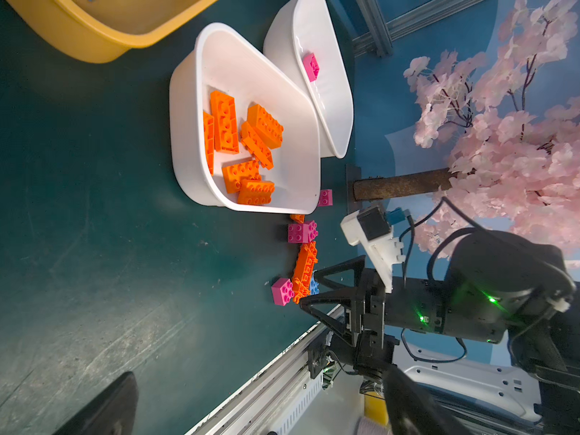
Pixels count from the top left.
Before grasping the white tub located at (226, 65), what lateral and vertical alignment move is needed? Left 1in, then up 5in.
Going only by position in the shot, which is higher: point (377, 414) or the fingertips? The fingertips.
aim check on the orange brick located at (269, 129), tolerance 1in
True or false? False.
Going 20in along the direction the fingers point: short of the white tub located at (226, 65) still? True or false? False.
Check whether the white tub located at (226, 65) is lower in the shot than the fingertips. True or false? False.
